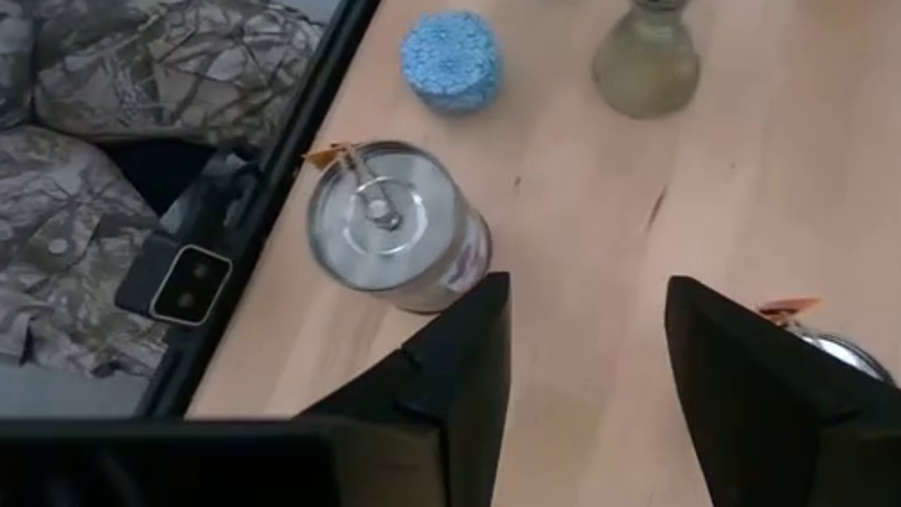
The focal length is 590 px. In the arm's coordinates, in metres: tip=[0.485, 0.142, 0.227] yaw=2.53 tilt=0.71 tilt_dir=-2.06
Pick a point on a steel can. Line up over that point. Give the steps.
Steel can: pixel (396, 229)
Where the gripper would land: (604, 377)
Offset right in the picture ≈ -0.094 m
Offset up in the picture ≈ 0.062 m
Picture right, in the arm's axes = (cos(yaw), sin(yaw)) = (cos(2.53), sin(2.53)) = (-0.819, 0.574)
Picture up, in the arm's axes = (-sin(yaw), cos(yaw)) = (-0.574, -0.819)
Move = offset right × picture right + offset up × picture up = -0.094 × (-0.819, 0.574) + 0.062 × (-0.574, -0.819) = (0.041, -0.105) m
Goal = tip + move = (0.485, 0.142) + (0.041, -0.105) = (0.526, 0.037) m
Length of the move = √(0.041² + (-0.105)²) = 0.113 m
Already lined up (within 0.02 m)? 0.113 ≥ 0.02, so no
